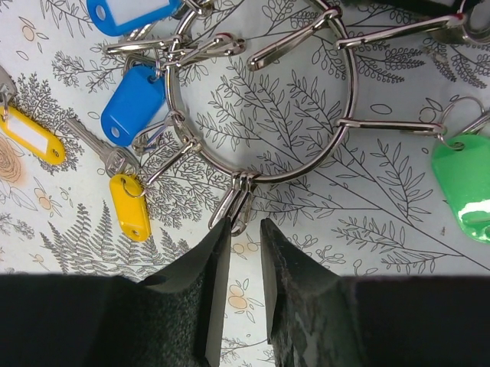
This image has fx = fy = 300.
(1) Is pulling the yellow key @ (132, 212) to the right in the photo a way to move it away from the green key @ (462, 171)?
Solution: no
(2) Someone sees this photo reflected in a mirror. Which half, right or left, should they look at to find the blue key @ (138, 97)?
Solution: right
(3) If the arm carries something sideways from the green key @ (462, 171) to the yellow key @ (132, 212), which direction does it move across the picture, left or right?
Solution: left
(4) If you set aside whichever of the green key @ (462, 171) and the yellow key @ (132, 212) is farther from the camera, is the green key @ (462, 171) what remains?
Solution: yes
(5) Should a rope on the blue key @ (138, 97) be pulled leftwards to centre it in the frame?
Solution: no
